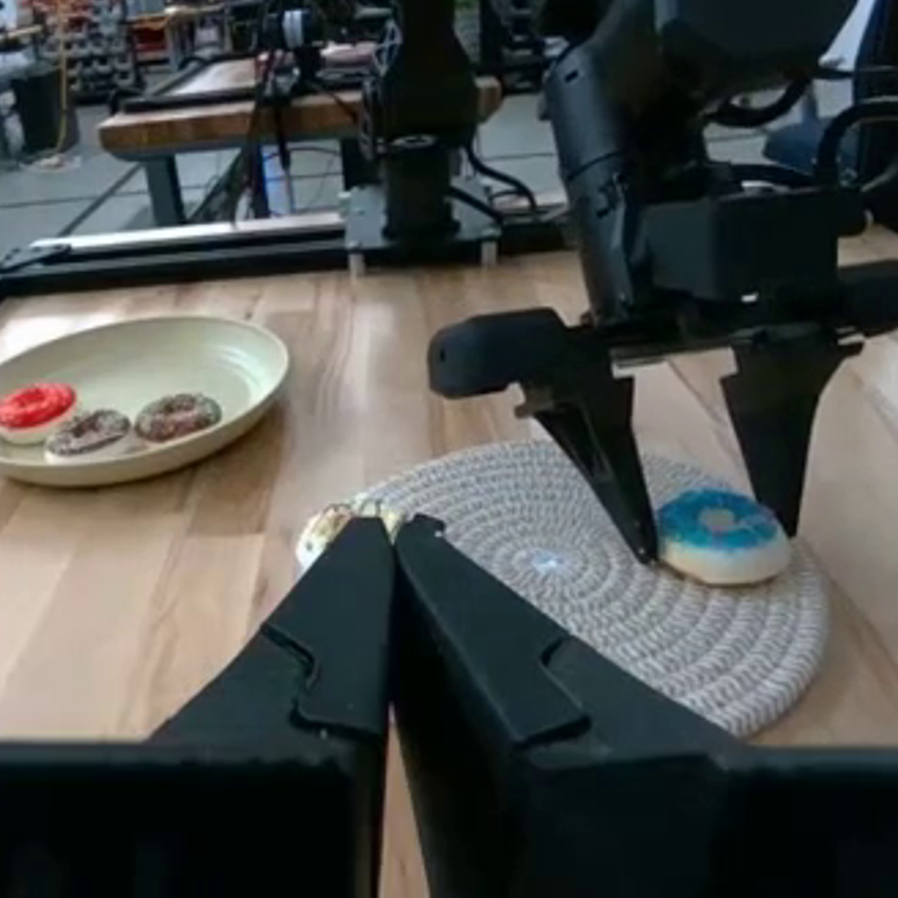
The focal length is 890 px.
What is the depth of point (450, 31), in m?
0.63
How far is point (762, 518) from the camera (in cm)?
35.1
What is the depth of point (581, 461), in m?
0.36
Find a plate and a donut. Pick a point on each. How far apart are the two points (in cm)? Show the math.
Plate: pixel (127, 362), depth ≈ 61.1 cm
Donut: pixel (724, 537), depth ≈ 34.7 cm
Difference across the image ≈ 30.3 cm
Depth difference = 61.1 - 34.7 = 26.4 cm
Straight-line distance = sqrt(difference across the image^2 + depth difference^2) = sqrt(30.3^2 + 26.4^2) = 40.2 cm
